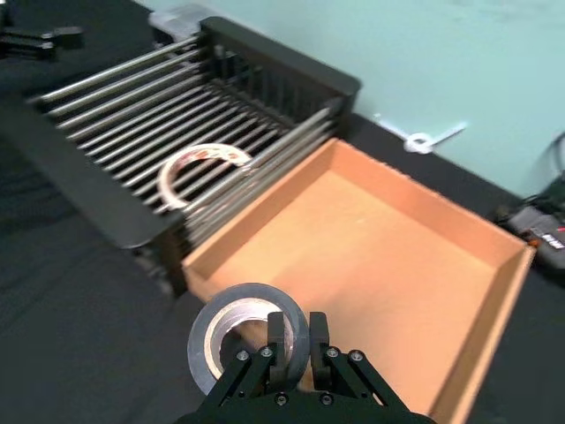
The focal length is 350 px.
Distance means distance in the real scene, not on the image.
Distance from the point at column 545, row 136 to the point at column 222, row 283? Going straight from the point at column 222, row 283 to the point at column 545, row 136 covers 32.3 centimetres.
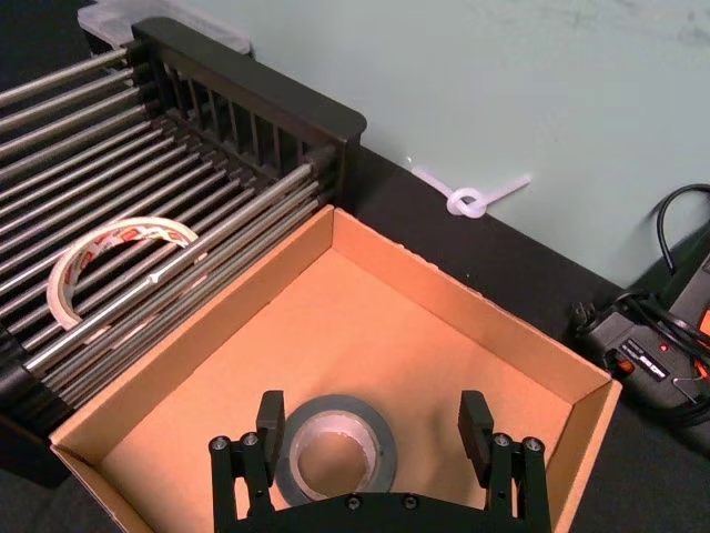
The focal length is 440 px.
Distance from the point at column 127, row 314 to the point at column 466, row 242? Going straight from the point at column 466, row 242 to the point at column 127, row 314 covers 23.4 centimetres.
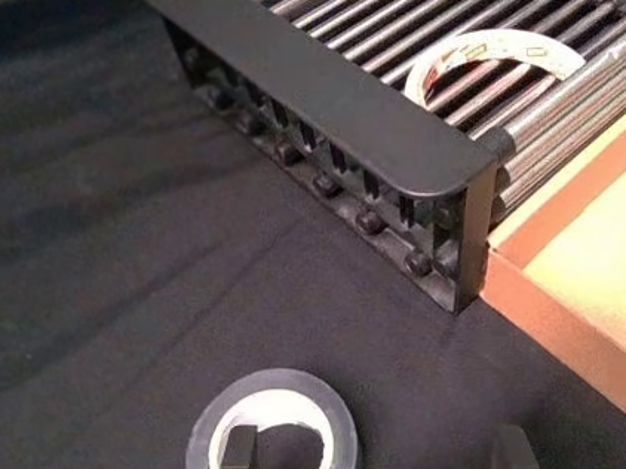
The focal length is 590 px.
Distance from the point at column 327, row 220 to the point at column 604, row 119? Going straight from the point at column 604, row 119 to the point at column 327, row 220 covers 12.9 centimetres.
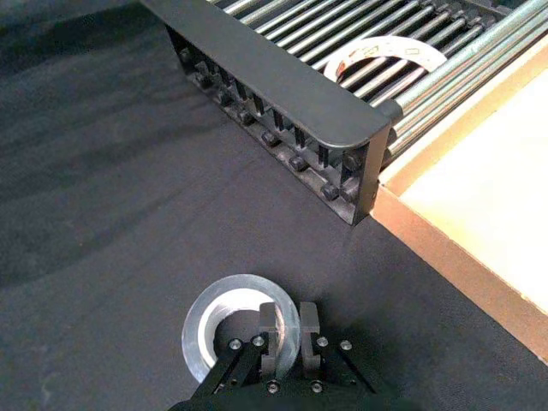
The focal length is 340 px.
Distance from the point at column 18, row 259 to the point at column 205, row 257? Going straight from the point at column 205, row 257 to the point at column 18, row 259 covers 14.1 centimetres.
